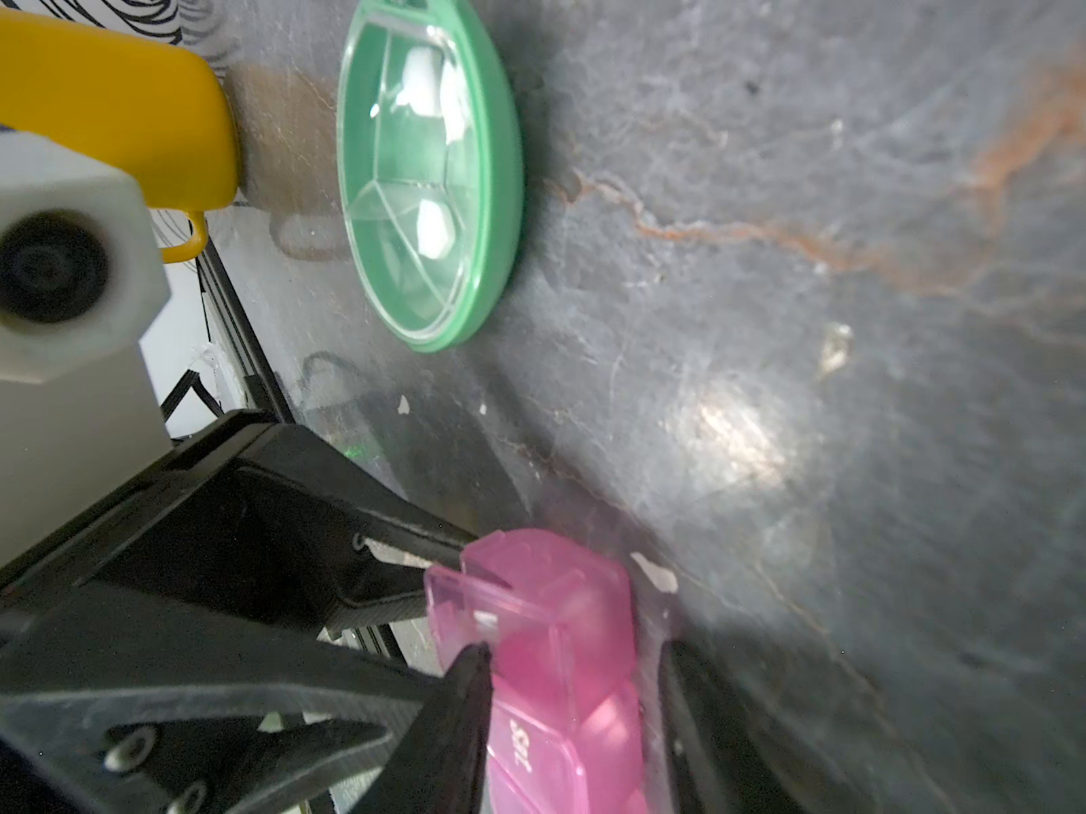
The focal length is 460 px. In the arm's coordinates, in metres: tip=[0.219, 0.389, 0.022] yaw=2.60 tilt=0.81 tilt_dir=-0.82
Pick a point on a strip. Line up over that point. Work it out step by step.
Strip: at (556, 635)
Going straight down, the gripper lands at: (577, 664)
Gap right in the image: about 0.003 m
Gap up in the image: about 0.013 m
Image right, in the arm's axes = (cos(yaw), sin(yaw)) = (cos(2.60), sin(2.60)) = (-0.857, 0.516)
Image up, in the arm's axes = (-sin(yaw), cos(yaw)) = (-0.516, -0.857)
Move = gap right * image right + gap up * image up = 0.003 * (-0.857, 0.516) + 0.013 * (-0.516, -0.857) = (-0.009, -0.010) m
New position = tip + move = (0.219, 0.389) + (-0.009, -0.010) = (0.210, 0.379) m
Length of the move = sqrt((-0.009)^2 + (-0.010)^2) = 0.013 m
Lined up already (within 0.02 m)? 0.013 < 0.02, so yes
